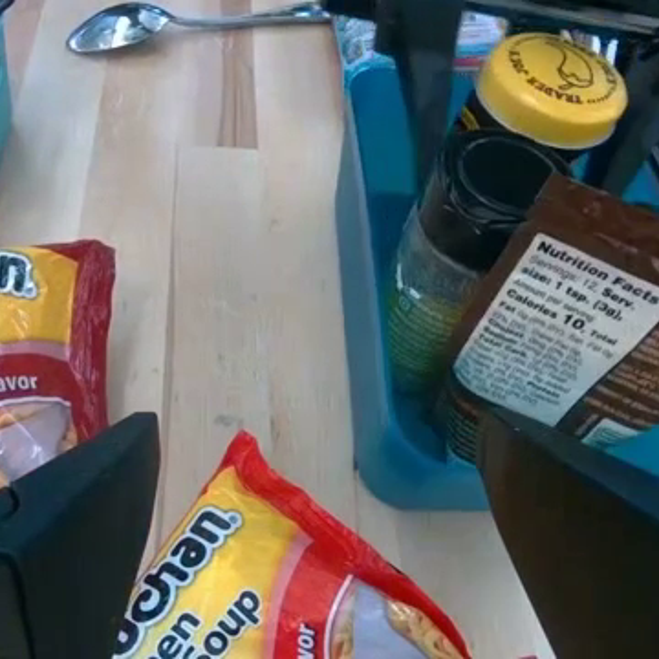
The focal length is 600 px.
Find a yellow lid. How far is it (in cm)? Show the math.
Position in the image: (557, 81)
Endpoints: (489, 56), (615, 127)
Size in the image = sqrt((615 - 489)**2 + (127 - 56)**2) = 145 px
Actual size ~ 4.8 cm
Depth = focal length * actual size / size in the image = 600 * 4.8 / 145 = 19.9 cm
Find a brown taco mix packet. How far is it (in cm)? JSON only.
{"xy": [619, 332], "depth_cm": 16.7}
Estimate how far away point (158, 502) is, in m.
0.220
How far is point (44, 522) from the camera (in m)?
0.065
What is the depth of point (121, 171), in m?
0.303
